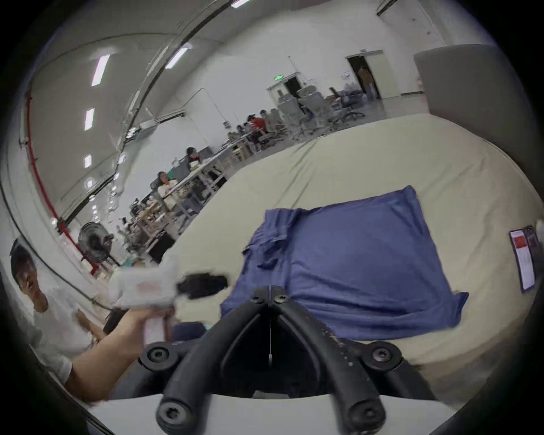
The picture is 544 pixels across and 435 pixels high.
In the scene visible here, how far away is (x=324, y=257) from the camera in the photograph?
1.307ft

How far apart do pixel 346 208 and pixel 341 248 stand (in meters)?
0.162

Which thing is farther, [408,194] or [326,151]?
[326,151]

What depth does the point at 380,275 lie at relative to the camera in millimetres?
280

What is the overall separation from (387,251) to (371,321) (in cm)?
16.6

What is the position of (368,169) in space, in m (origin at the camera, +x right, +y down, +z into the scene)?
(0.408, -0.206, 0.587)

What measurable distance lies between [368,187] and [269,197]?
49.5 centimetres

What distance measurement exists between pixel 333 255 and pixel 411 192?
0.327 metres

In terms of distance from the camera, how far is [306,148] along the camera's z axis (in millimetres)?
1229

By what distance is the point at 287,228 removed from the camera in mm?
539

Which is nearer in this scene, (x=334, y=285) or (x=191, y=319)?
(x=334, y=285)

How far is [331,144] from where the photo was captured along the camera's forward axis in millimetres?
1038

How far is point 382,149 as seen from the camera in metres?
0.641

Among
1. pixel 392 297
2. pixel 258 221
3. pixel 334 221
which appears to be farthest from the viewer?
pixel 258 221

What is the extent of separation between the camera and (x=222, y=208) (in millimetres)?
1133

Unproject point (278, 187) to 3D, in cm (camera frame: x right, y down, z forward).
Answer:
(3.8, -16.7, 88.2)

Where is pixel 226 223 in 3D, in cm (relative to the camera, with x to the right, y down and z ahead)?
(-26.1, 3.1, 89.5)

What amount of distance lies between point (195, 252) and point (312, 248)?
0.675 metres

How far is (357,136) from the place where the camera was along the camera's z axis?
934 millimetres

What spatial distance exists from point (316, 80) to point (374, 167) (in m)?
6.596

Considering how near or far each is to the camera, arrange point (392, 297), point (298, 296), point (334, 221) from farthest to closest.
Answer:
1. point (334, 221)
2. point (298, 296)
3. point (392, 297)

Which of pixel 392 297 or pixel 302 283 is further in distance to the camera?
pixel 302 283

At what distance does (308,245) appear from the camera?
0.458m
